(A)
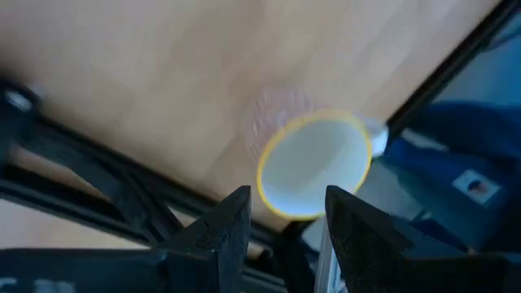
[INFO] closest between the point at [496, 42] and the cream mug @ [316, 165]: cream mug @ [316, 165]
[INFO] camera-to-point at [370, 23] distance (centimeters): 26.2
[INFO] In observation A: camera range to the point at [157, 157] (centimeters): 26.2
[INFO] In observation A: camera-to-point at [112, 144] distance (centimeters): 24.2
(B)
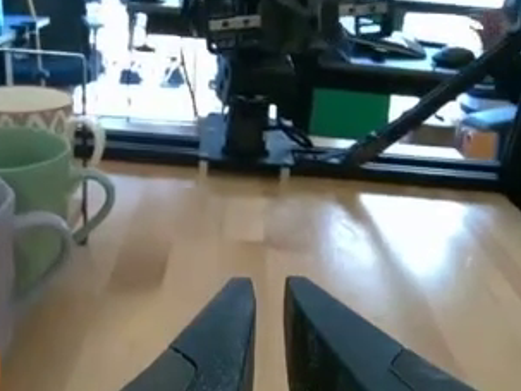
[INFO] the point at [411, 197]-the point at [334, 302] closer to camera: point at [334, 302]
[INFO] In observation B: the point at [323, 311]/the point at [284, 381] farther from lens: point at [284, 381]
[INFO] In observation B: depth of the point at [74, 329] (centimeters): 41.1
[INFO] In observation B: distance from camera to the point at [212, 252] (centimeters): 54.5
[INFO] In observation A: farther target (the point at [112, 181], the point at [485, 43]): point at [485, 43]
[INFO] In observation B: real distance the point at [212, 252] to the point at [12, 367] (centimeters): 22.5
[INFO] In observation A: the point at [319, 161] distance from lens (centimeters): 19.0
